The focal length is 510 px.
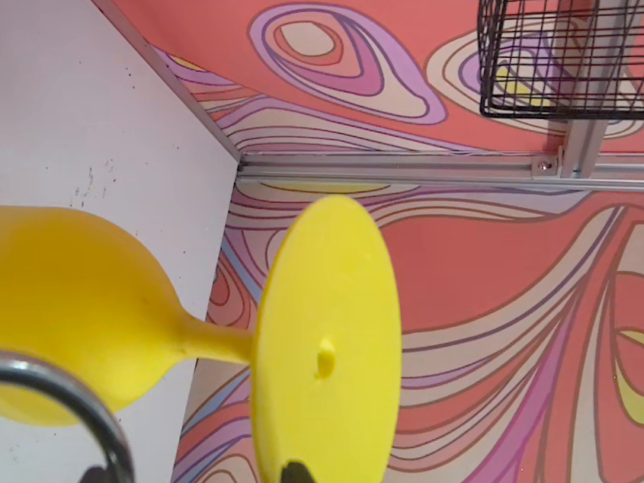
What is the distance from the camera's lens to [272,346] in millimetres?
106

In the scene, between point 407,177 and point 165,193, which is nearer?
point 165,193

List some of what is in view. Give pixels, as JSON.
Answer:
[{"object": "wine glass", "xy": [55, 314]}, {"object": "stem", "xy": [209, 344]}]

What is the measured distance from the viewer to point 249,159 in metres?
0.86

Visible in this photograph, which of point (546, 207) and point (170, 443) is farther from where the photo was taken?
point (546, 207)

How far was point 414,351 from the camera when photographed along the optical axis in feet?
2.39

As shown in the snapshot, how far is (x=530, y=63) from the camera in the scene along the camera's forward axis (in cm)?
59.0

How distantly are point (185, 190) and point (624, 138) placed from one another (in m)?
0.52

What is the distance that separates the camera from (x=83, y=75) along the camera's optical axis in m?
0.47

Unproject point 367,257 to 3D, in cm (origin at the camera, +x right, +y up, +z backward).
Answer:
(1.0, -0.3, -14.0)

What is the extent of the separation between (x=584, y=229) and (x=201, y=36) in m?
0.52

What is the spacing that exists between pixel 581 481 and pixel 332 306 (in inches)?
24.31

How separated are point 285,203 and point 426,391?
331 millimetres

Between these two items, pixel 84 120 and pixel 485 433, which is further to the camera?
pixel 485 433

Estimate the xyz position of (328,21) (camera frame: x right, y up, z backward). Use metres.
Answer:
(0.003, 0.221, -0.555)

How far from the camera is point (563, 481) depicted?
0.65m

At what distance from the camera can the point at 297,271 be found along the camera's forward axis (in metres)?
0.11

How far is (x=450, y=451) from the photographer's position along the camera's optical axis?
0.68 meters
